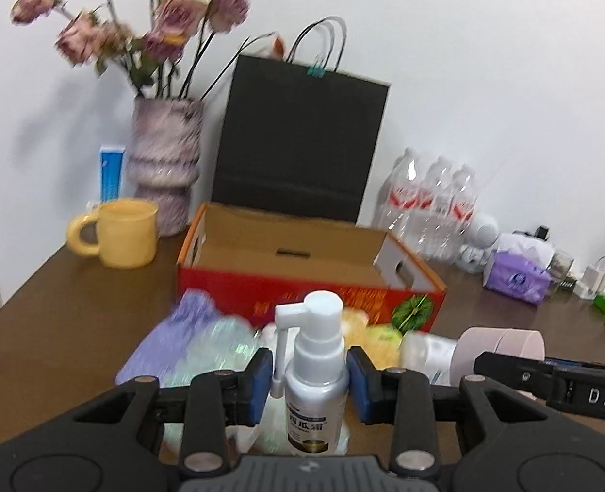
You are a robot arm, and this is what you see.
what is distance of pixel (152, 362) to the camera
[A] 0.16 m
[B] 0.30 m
B
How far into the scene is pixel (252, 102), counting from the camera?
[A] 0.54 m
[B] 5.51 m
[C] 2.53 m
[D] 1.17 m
A
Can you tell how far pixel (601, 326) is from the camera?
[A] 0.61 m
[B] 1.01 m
A
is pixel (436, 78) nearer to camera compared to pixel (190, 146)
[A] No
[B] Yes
A
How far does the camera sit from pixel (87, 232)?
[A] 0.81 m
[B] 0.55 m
B
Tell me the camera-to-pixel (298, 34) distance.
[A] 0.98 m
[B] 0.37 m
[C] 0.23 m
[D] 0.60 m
D
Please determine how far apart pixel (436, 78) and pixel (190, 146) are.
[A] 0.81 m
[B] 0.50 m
B
